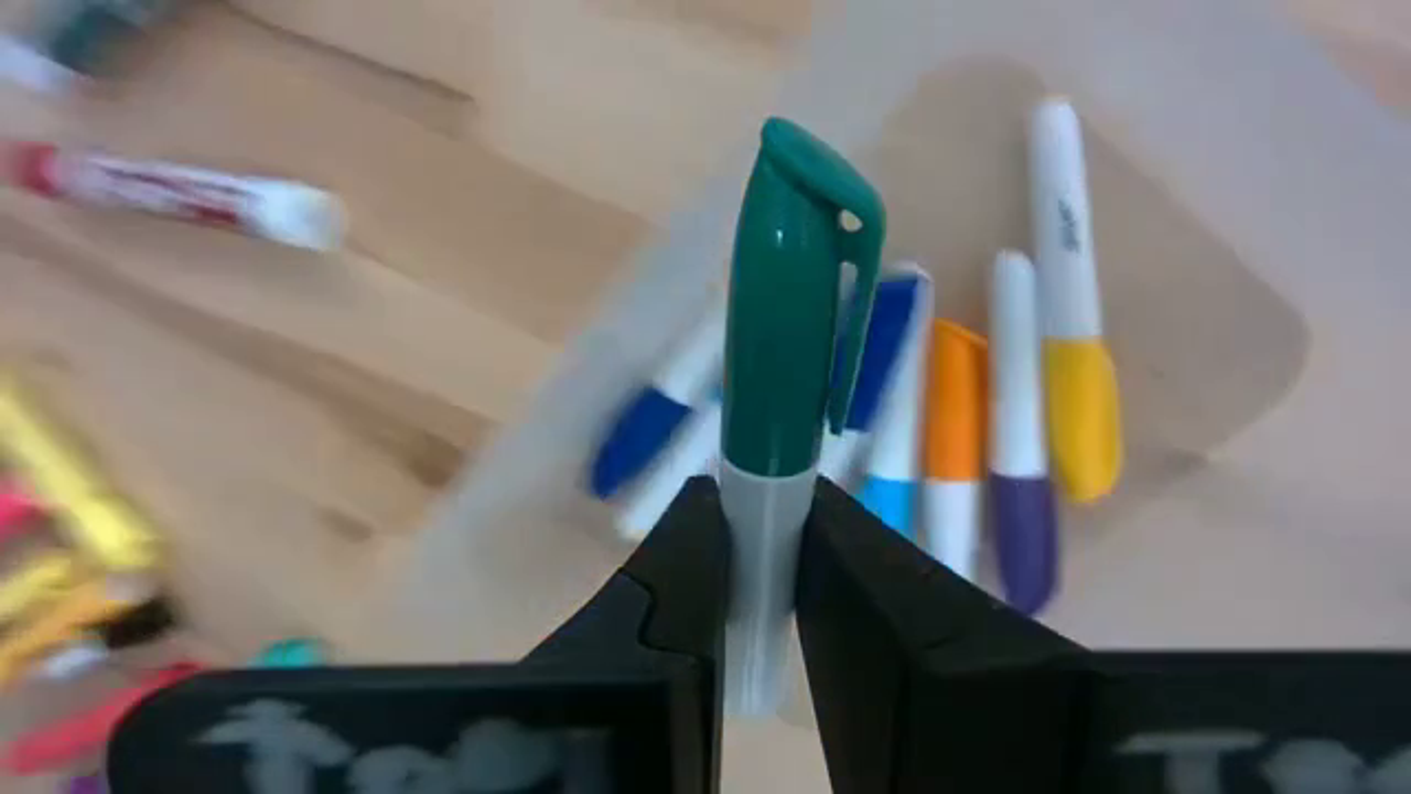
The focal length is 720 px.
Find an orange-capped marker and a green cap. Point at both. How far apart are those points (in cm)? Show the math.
Orange-capped marker: pixel (953, 497), depth ~ 17.1 cm
Green cap: pixel (810, 228), depth ~ 7.6 cm
Offset across the image ~ 6.5 cm
Depth offset = 17.1 - 7.6 = 9.5 cm
Total distance = sqrt(offset across the image**2 + depth offset**2) = sqrt(6.5**2 + 9.5**2) = 11.5 cm
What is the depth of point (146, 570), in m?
0.277
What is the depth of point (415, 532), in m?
0.236
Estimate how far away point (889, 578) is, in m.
0.073
